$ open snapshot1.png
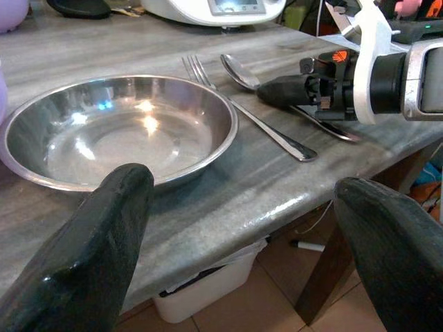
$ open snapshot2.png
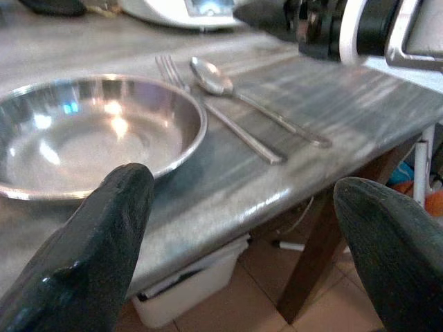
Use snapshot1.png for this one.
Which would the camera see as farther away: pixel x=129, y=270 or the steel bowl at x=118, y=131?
the steel bowl at x=118, y=131
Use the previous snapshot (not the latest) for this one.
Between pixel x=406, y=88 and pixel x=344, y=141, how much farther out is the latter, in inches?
around 2.3 inches
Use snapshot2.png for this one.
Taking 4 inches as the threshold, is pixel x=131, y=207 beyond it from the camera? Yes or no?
no
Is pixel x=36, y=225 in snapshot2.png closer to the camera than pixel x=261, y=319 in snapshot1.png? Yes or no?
yes
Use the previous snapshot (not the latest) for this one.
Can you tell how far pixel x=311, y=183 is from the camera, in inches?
around 8.3 inches
